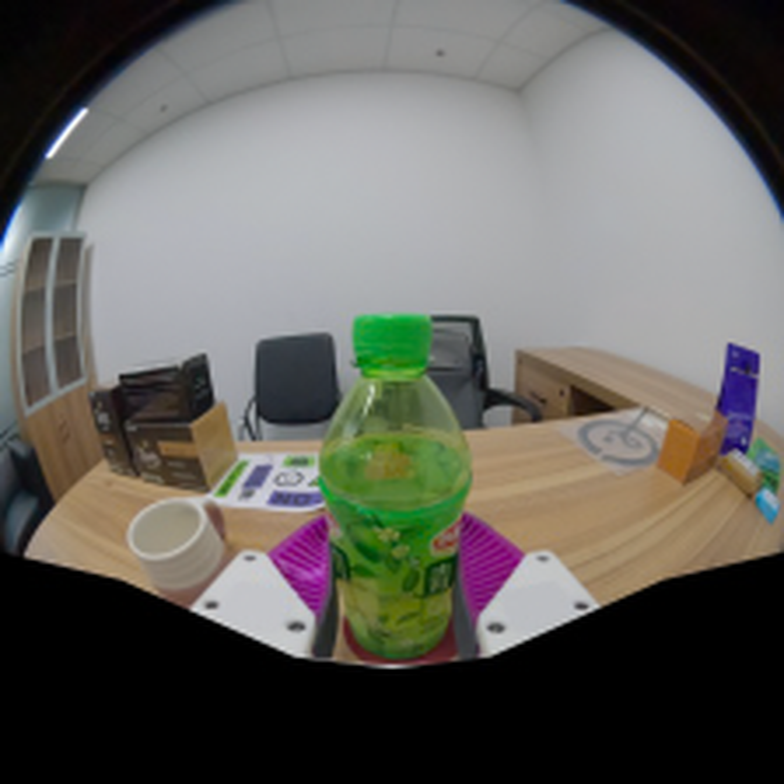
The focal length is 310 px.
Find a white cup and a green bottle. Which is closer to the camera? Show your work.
White cup: pixel (166, 533), depth ≈ 17.6 cm
Green bottle: pixel (397, 460), depth ≈ 8.8 cm
Compare the depths: 8.8 < 17.6
Answer: green bottle
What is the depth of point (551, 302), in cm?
154.2
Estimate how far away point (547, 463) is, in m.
0.365
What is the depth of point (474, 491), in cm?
32.8
